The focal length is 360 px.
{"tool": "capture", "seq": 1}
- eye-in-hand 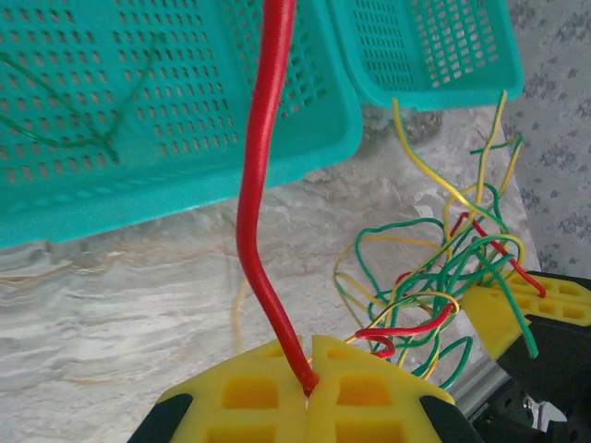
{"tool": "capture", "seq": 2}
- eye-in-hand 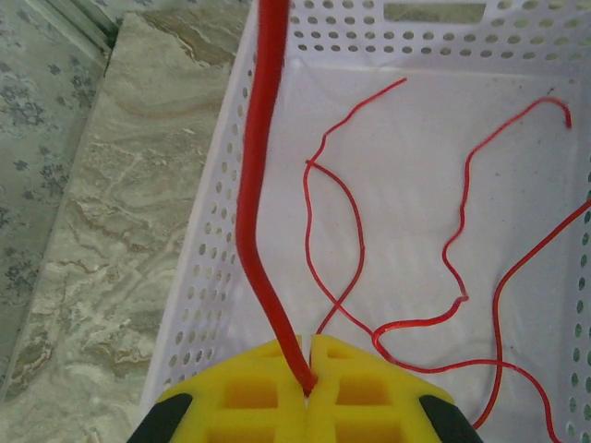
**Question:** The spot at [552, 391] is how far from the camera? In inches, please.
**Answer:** 9.1 inches.

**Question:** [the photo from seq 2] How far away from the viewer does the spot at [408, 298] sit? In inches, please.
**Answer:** 10.5 inches.

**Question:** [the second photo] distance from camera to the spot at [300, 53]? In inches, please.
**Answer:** 12.7 inches.

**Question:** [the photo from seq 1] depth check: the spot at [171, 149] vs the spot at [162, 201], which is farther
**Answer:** The spot at [171, 149].

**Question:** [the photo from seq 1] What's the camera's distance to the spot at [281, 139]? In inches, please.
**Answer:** 11.6 inches.

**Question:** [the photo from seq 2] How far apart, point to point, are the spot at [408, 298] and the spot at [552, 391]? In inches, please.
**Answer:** 4.1 inches.

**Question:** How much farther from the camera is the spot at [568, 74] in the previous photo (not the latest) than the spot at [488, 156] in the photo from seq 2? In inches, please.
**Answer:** 10.2 inches.

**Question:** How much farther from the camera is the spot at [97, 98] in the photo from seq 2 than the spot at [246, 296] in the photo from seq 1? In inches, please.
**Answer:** 3.3 inches.

